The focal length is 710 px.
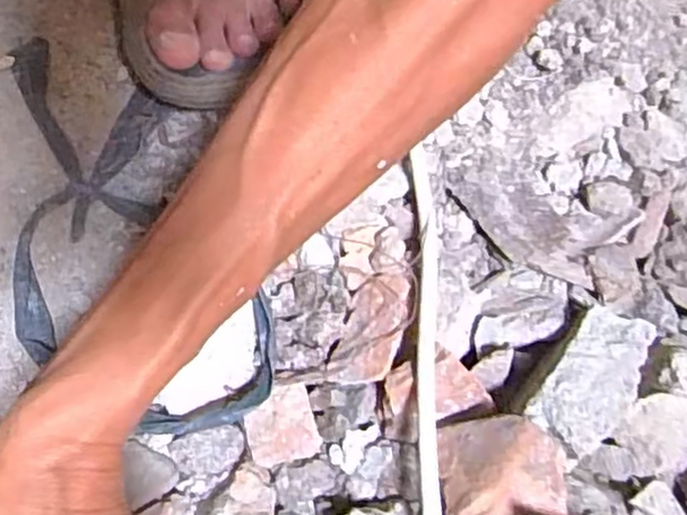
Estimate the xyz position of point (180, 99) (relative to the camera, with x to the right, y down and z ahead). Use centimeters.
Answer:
(-9.8, -9.4, 40.9)

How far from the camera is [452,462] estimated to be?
0.367 meters

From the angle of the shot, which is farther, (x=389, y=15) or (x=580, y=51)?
(x=580, y=51)

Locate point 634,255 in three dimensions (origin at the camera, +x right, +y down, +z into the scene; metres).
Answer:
(0.163, -0.002, 0.434)

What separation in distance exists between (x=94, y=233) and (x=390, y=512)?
22.1 cm

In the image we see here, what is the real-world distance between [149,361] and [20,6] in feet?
1.148

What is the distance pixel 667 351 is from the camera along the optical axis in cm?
40.1

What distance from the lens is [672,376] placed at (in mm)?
392

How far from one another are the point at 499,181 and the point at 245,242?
24.8 cm

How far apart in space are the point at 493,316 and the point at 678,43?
0.803ft

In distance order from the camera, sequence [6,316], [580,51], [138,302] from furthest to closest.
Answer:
1. [580,51]
2. [6,316]
3. [138,302]

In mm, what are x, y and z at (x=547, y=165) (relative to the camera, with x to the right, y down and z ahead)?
(121, -57, 452)

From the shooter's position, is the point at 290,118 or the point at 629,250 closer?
the point at 290,118

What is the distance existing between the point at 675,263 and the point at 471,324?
0.409ft

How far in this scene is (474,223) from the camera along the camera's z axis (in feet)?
1.401

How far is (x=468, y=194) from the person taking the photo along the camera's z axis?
0.433 metres

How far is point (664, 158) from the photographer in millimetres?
464

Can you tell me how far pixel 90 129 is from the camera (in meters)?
0.419

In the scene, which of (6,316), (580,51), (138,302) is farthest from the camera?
(580,51)

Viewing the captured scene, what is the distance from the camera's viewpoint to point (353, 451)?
14.94 inches

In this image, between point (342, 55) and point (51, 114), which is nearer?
point (342, 55)

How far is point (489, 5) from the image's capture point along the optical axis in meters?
0.242

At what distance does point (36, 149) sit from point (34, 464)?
10.06 inches
